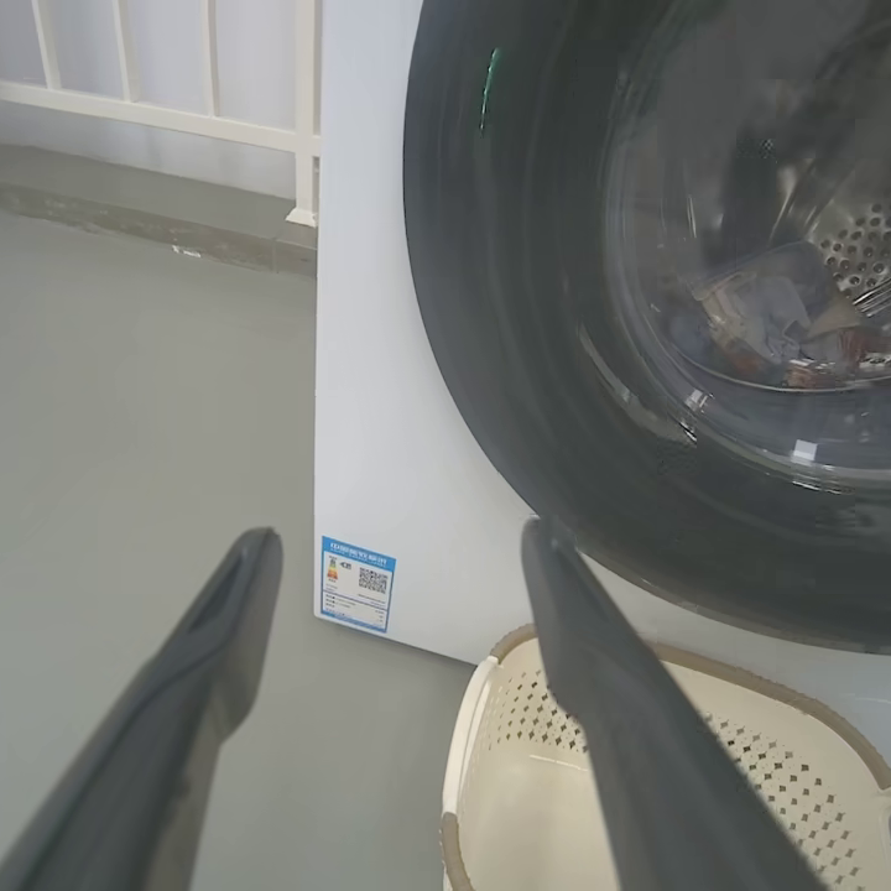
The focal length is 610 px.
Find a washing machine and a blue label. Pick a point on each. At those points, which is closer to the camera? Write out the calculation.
Washing machine: at (395, 410), depth ≈ 40.1 cm
Blue label: at (359, 581), depth ≈ 51.6 cm
Comparison: 40.1 < 51.6
Closer to the camera: washing machine
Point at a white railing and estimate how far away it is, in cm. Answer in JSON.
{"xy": [130, 103], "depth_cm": 101.4}
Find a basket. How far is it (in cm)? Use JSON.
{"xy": [793, 792], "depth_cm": 42.6}
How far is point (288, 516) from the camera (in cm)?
67.3
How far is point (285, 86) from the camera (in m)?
0.949
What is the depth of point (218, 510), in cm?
67.3
